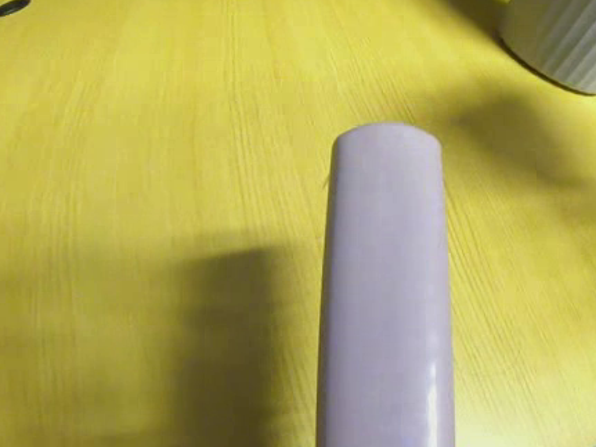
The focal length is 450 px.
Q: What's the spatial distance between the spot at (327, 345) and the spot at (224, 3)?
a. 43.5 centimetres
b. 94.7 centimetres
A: a
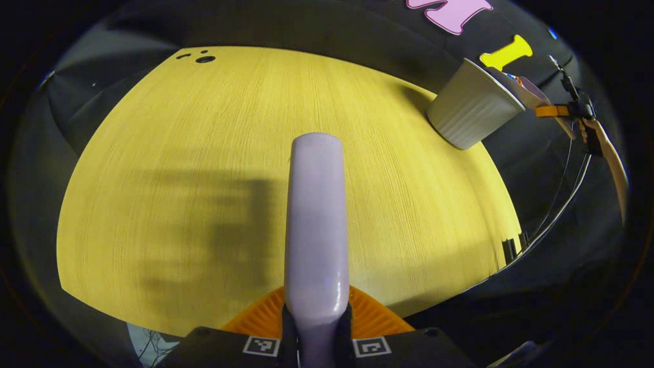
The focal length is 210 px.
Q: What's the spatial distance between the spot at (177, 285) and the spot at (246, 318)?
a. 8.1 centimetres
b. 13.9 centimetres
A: b
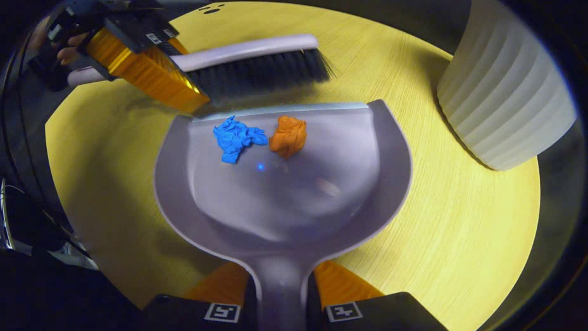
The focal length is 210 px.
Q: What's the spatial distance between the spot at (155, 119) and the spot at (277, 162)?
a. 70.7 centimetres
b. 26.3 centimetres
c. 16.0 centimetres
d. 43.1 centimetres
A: b
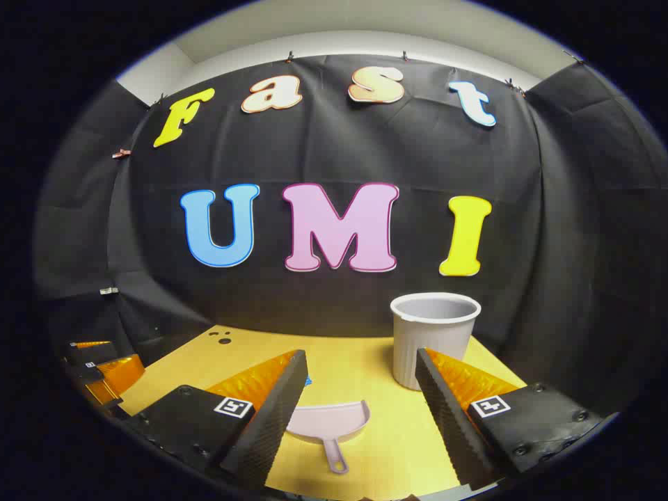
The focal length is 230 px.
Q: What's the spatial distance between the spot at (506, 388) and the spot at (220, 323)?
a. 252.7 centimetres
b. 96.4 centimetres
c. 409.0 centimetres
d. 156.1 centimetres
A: b
